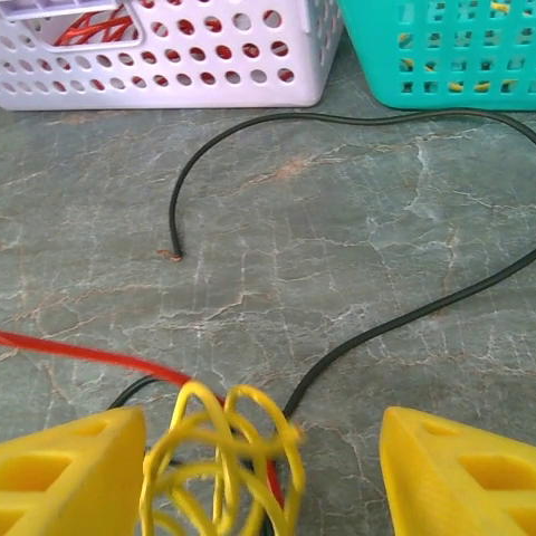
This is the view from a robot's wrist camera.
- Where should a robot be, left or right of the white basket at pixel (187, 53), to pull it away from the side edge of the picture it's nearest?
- Right
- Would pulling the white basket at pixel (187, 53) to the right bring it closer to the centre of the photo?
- Yes
